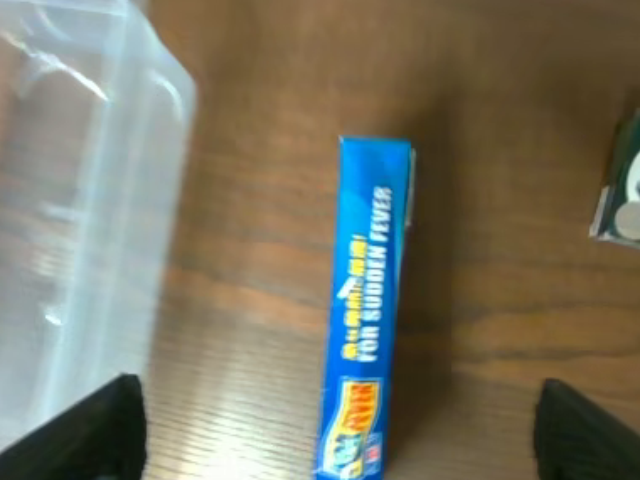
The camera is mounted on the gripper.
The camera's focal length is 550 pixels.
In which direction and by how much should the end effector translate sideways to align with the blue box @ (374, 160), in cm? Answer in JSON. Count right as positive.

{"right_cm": 1.2}

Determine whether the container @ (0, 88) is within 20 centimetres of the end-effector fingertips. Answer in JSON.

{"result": false}

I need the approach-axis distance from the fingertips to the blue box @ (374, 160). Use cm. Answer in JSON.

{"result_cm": 10.6}

